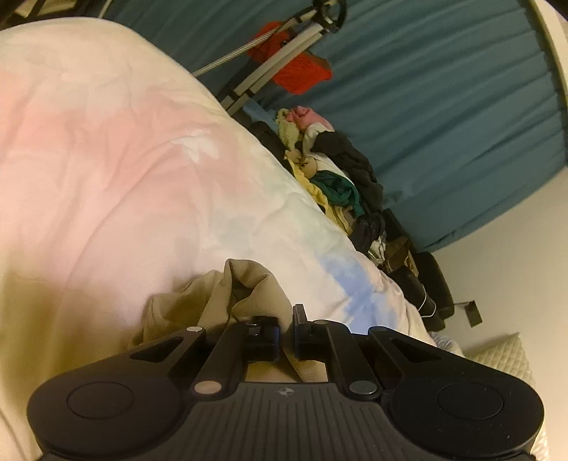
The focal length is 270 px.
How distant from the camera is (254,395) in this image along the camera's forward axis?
0.057 m

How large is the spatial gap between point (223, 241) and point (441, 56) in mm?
1561

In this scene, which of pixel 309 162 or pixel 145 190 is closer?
pixel 145 190

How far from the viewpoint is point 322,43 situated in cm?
103.9

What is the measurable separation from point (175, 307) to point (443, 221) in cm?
201.5

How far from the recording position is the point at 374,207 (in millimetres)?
1203

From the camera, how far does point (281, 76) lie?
89.8cm

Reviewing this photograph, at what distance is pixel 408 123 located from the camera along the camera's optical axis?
1.278 metres

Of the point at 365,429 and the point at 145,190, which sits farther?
the point at 145,190

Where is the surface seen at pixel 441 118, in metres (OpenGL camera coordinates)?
(0.963, 0.756, -1.204)

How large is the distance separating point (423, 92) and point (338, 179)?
80.8 cm

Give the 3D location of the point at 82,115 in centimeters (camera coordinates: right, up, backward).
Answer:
(-18.7, 12.4, -17.3)

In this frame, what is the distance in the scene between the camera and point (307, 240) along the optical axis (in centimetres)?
37.8

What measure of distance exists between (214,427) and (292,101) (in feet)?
4.882

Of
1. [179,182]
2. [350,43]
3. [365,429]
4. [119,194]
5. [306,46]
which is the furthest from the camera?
[350,43]

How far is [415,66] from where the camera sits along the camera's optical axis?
1030mm

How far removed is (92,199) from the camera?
0.173 meters
